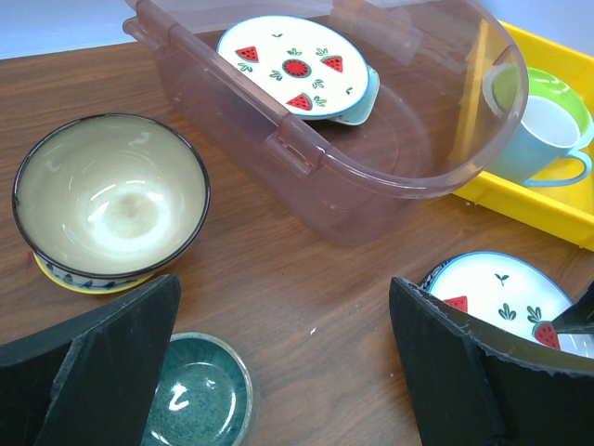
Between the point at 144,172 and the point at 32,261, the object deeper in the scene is the point at 32,261.
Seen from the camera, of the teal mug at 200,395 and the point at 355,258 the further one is the point at 355,258.
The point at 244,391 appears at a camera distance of 27.1 centimeters.
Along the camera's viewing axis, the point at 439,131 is 53.0 centimeters out.
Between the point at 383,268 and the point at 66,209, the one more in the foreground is the point at 66,209.
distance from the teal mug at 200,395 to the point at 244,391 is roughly 5.5 centimeters
